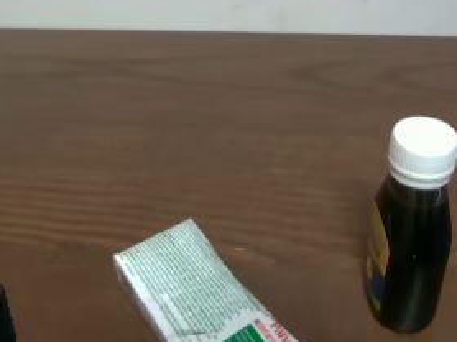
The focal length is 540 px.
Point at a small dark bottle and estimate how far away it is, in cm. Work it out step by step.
Pixel: (410, 226)
Edge pixels: (371, 220), (451, 229)
Span in pixels = sqrt((451 - 371)^2 + (229 - 220)^2) = 81 px
Actual span ≈ 3.7 cm
Depth = focal length * actual span / span in pixels = 540 * 3.7 / 81 = 24.7 cm
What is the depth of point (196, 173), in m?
0.40
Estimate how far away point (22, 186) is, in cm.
39.0
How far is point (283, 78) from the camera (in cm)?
51.8
